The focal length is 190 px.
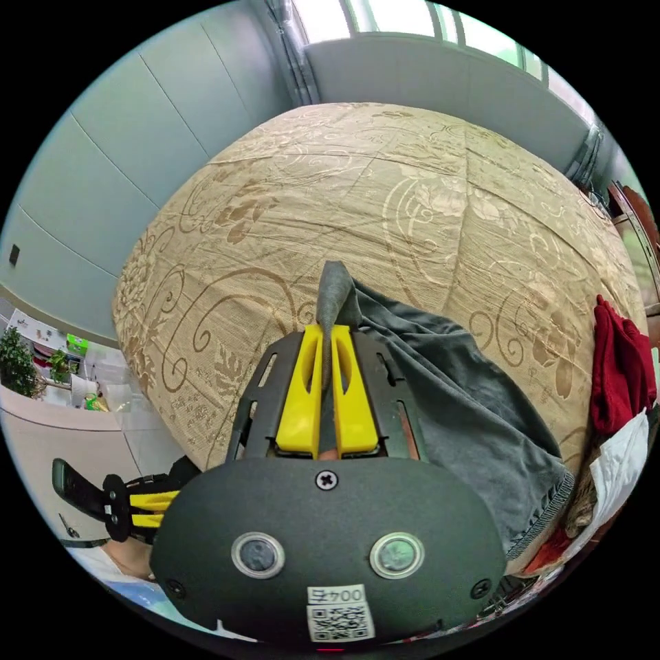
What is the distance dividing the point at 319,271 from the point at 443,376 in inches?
9.91

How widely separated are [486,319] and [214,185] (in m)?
0.893

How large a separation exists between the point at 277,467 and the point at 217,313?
36.7 centimetres

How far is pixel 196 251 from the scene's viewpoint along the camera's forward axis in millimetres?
408

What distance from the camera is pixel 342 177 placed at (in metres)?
0.378

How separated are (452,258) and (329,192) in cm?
30.1

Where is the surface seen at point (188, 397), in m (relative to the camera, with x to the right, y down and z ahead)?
(-0.276, 0.119, 0.297)

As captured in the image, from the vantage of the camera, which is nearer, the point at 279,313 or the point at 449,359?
the point at 449,359

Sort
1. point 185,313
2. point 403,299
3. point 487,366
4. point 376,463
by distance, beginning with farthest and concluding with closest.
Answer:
1. point 185,313
2. point 403,299
3. point 487,366
4. point 376,463

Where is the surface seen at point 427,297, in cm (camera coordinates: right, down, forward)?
(15.0, -6.0, 27.8)

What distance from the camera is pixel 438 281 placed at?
0.279 m

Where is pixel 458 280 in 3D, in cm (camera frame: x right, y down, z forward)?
(21.3, -9.2, 27.6)

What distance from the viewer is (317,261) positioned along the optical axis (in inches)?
12.76

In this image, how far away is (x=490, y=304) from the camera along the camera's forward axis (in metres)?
0.258

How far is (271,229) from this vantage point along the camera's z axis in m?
0.369

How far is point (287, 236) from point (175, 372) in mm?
366

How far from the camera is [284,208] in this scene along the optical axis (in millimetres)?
378

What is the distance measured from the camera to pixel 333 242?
0.331 m

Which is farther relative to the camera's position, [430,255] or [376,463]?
[430,255]

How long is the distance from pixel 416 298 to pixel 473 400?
172mm

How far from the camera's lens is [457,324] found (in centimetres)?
23.6

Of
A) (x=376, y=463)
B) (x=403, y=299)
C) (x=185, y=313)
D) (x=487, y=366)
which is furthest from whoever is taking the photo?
(x=185, y=313)

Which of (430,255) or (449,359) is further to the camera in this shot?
(430,255)
